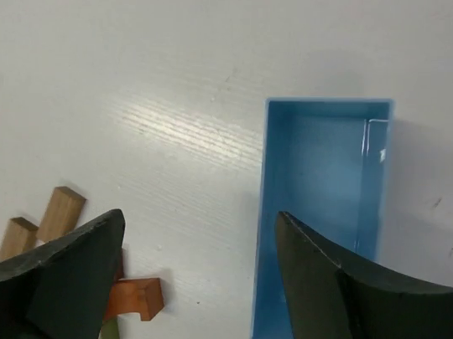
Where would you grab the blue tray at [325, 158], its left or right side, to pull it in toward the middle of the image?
left

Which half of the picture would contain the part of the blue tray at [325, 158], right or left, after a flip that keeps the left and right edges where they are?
right

